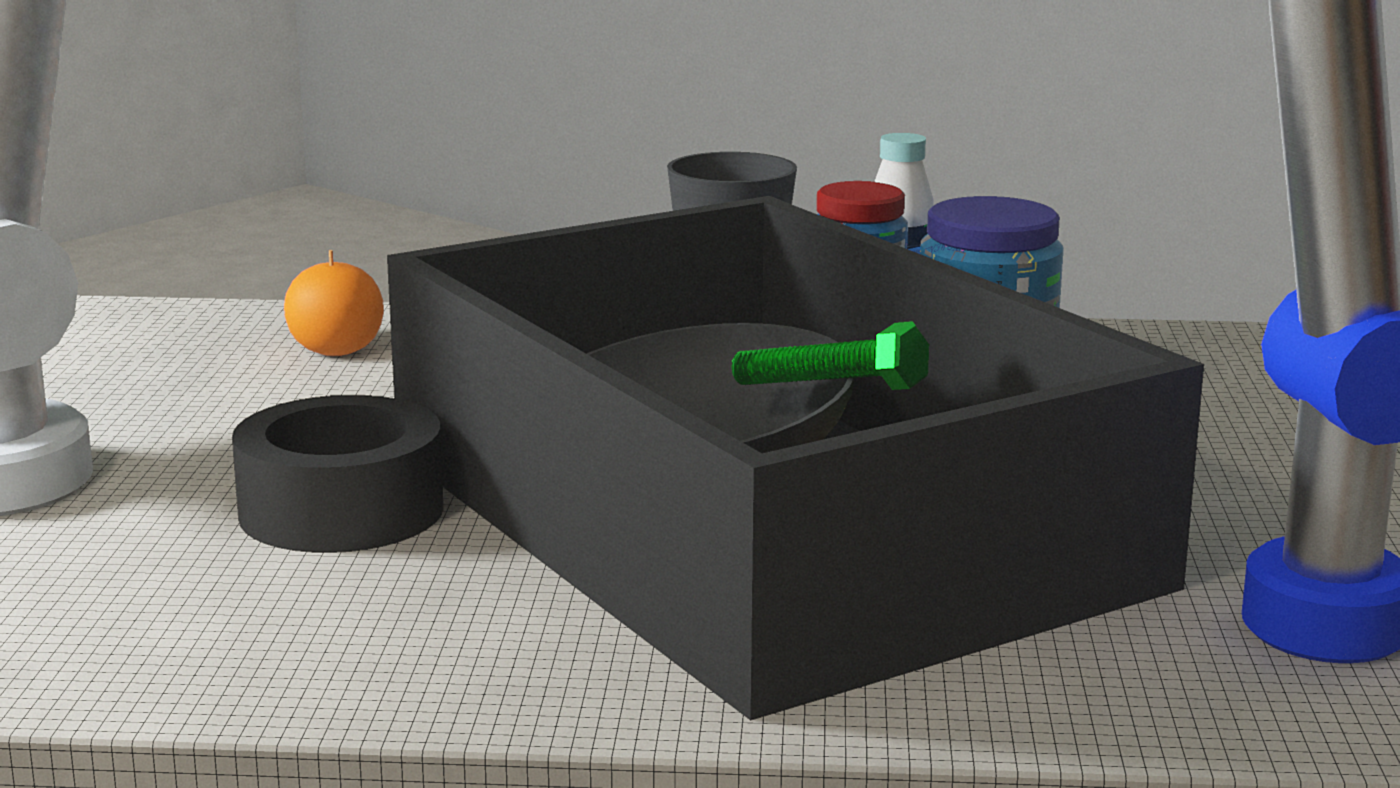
From this vantage point, how far off is the surface at [925, 101]? No need to be exact. Tell me briefly. 394 cm or so.
Where along the depth axis is the bolt at pixel [841, 360], counting from the camera? No need to be exact. Tell me briefly. 112 cm, roughly.
What's the camera's distance to the surface at [865, 171]? No need to be exact. Tell me briefly. Looks like 408 cm.
How far is it from the surface at [514, 539] over to the bolt at pixel [841, 360]? No need to be exact. Tell me briefly. approx 20 cm
What is the depth value of the surface at [514, 539]? No need to be exact. Tell me briefly. Its depth is about 110 cm.
Find the depth of the surface at [549, 744]. No need to be exact. Tell me briefly. Estimated at 90 cm.
What is the Euclidean distance between the surface at [910, 240] and the surface at [549, 744]? No need to be exact. Tell me briefly. That's roughly 59 cm.
